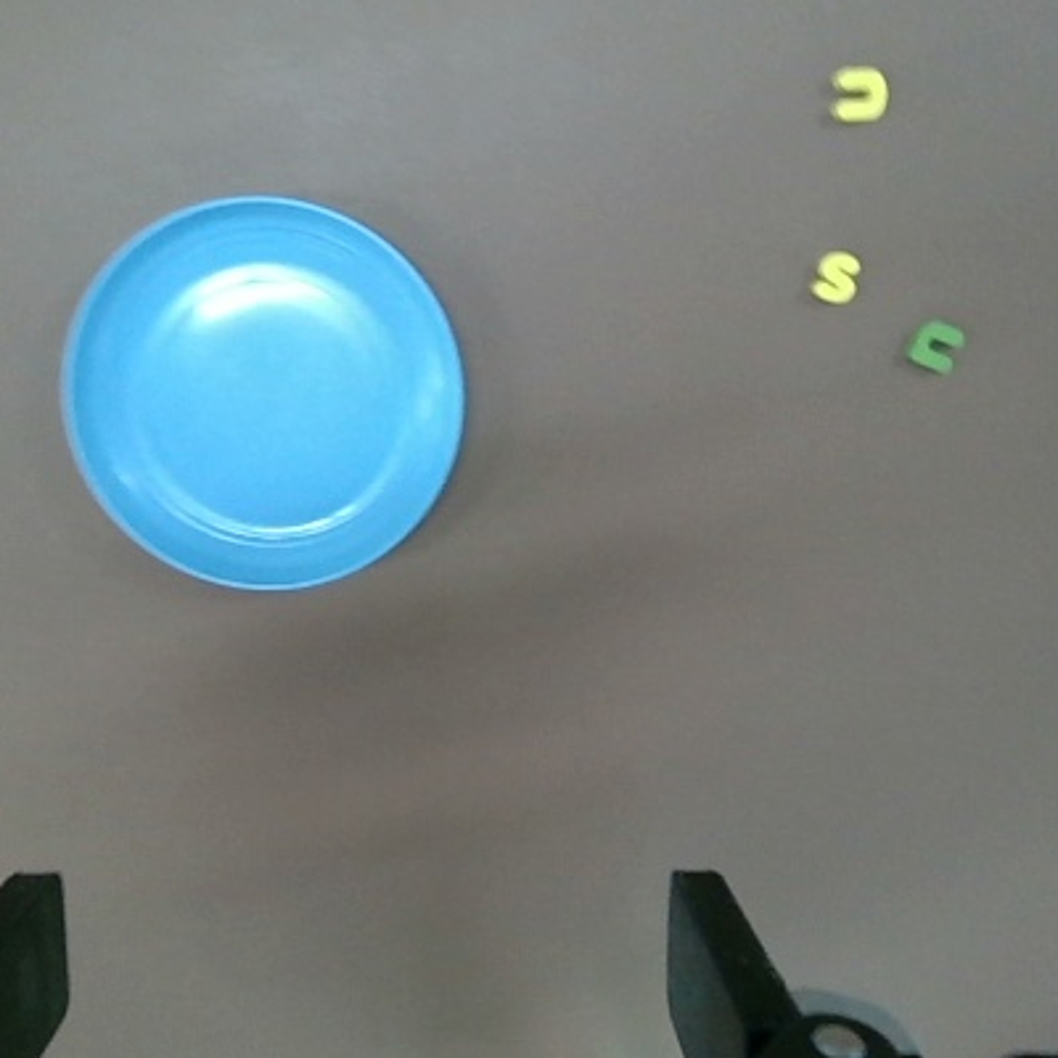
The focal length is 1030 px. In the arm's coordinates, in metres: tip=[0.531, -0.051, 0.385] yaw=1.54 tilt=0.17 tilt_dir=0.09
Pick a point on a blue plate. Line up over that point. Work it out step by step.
Blue plate: pixel (263, 400)
Going straight down, the gripper lands at: (397, 437)
Offset right in the image ≈ -0.069 m
Offset up in the image ≈ 0.021 m
Image right, in the arm's axes = (cos(yaw), sin(yaw)) = (cos(1.54), sin(1.54)) = (0.031, 1.000)
Image up, in the arm's axes = (-sin(yaw), cos(yaw)) = (-1.000, 0.031)
Move = offset right × image right + offset up × image up = -0.069 × (0.031, 1.000) + 0.021 × (-1.000, 0.031) = (-0.023, -0.068) m
New position = tip + move = (0.531, -0.051) + (-0.023, -0.068) = (0.508, -0.119) m
Length of the move = √((-0.023)² + (-0.068)²) = 0.072 m
Lined up before moving (within 0.02 m)? 0.072 ≥ 0.02, so no
